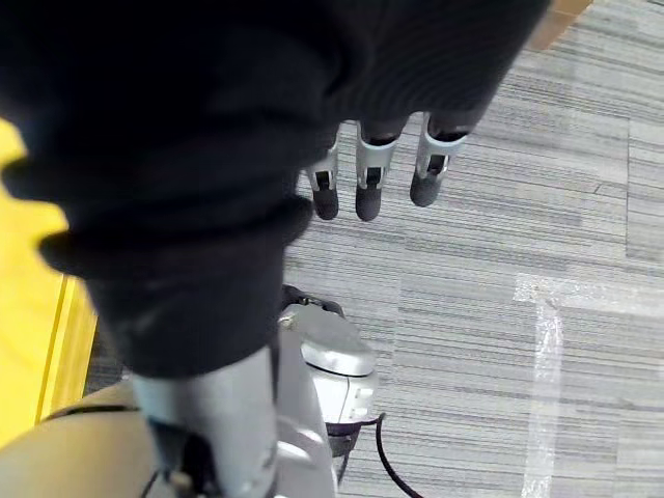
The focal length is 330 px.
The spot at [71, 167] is 54 cm above the floor.
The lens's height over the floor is 59 cm.
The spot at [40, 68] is 54 cm above the floor.
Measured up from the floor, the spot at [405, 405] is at 0 cm.
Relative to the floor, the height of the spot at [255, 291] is 53 cm.
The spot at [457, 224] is 0 cm above the floor.
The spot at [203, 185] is 54 cm above the floor.
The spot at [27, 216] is 24 cm above the floor.
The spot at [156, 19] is 55 cm above the floor.
